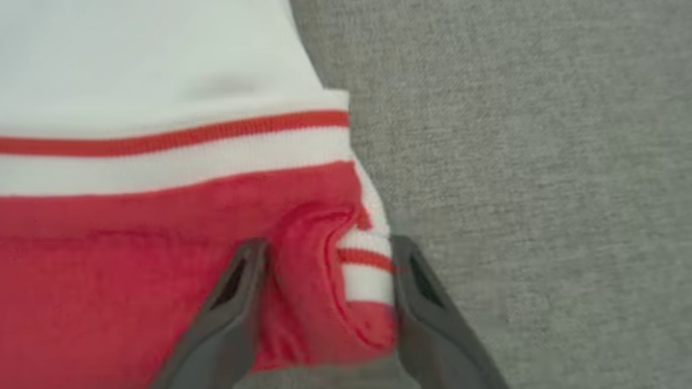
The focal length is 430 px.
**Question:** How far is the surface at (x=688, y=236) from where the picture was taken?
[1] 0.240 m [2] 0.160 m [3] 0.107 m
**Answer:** 3

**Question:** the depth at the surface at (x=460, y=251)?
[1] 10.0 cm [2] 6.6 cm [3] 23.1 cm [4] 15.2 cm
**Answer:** 1

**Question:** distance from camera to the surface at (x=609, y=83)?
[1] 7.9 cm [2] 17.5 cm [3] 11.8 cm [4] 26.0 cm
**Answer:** 3

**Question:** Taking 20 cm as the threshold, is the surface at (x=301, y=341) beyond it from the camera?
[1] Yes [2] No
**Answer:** 2

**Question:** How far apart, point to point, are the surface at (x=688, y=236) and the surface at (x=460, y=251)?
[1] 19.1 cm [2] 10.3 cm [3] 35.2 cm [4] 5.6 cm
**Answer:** 4

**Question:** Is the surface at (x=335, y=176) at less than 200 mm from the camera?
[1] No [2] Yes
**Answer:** 2

